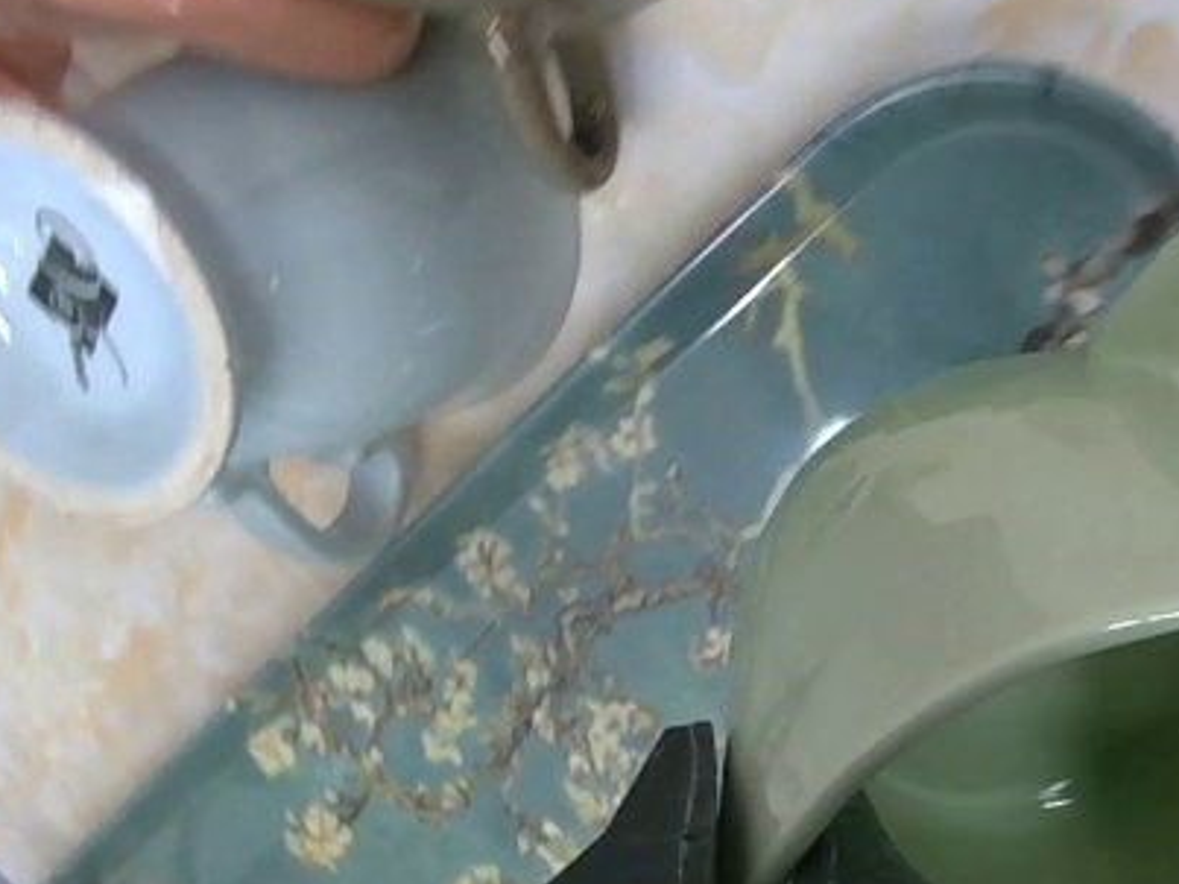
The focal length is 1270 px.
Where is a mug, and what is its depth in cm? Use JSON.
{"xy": [212, 273], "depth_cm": 18.2}
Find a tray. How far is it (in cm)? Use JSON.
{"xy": [411, 765], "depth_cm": 33.4}
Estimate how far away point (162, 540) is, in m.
0.335
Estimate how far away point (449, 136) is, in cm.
22.5
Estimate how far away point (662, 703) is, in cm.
29.8
